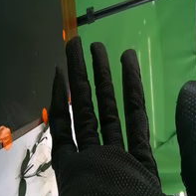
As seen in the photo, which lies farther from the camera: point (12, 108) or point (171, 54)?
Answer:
point (171, 54)
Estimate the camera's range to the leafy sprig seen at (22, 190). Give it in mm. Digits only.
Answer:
176
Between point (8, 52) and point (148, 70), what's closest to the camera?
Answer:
point (8, 52)
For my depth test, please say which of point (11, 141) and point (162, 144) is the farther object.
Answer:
point (162, 144)
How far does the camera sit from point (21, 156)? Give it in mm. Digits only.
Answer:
180
